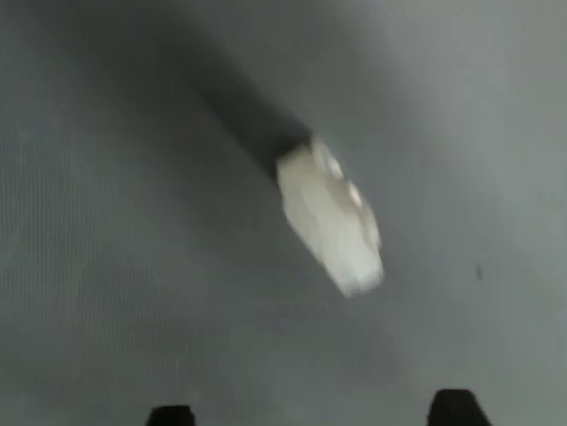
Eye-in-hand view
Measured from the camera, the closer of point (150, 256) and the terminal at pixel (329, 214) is the terminal at pixel (329, 214).
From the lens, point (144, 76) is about 14 centimeters away.
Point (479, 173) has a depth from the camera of 15 centimeters.
